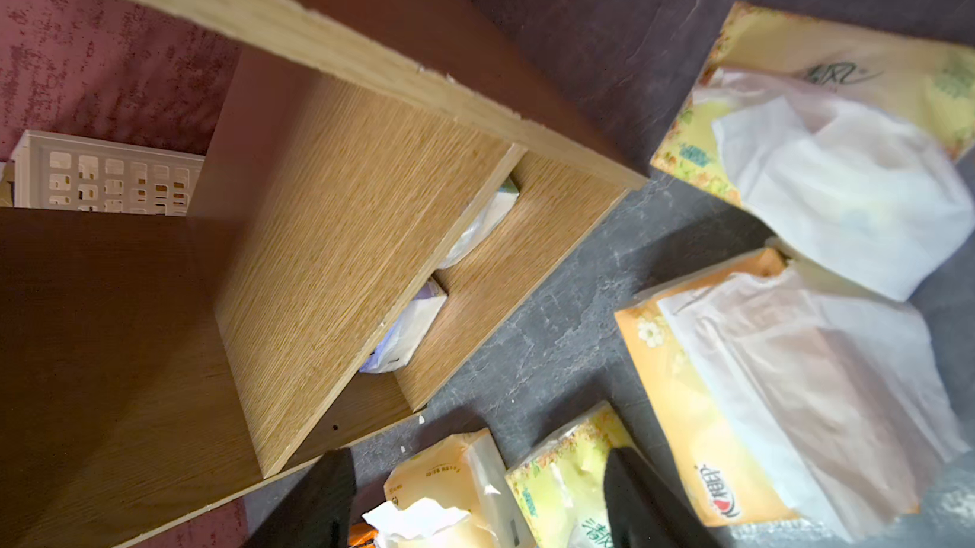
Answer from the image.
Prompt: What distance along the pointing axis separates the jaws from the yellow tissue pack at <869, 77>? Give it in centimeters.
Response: Approx. 12.6 cm.

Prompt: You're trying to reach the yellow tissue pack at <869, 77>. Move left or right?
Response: Right, judging by the image.

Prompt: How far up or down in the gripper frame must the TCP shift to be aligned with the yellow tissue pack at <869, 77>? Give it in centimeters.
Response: The gripper should go 7.2 cm up.

